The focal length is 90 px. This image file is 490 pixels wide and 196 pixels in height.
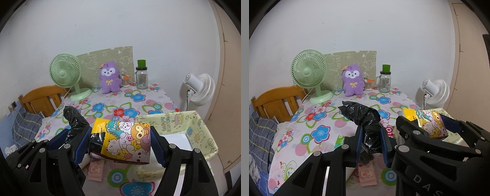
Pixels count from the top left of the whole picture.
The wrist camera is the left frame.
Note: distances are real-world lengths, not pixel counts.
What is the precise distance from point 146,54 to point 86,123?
651 mm

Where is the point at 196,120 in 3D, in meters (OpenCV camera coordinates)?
(0.222, 0.051, 0.196)

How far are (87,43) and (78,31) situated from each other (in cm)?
13.3

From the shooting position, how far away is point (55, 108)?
833mm

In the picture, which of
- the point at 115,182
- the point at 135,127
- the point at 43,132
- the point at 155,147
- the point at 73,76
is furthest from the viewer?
the point at 73,76

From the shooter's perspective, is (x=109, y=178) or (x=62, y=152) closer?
(x=62, y=152)

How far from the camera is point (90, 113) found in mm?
447

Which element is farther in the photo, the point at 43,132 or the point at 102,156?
the point at 43,132

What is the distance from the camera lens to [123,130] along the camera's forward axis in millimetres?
103

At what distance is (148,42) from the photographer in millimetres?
547

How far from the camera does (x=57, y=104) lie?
776 millimetres

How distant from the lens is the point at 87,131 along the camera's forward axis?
10.1cm

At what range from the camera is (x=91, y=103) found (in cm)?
52.4

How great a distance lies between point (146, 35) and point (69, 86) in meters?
0.628

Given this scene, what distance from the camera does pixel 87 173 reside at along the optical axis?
198 mm

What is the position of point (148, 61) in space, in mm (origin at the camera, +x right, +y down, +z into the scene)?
(219, -314, 627)

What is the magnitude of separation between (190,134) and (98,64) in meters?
0.691
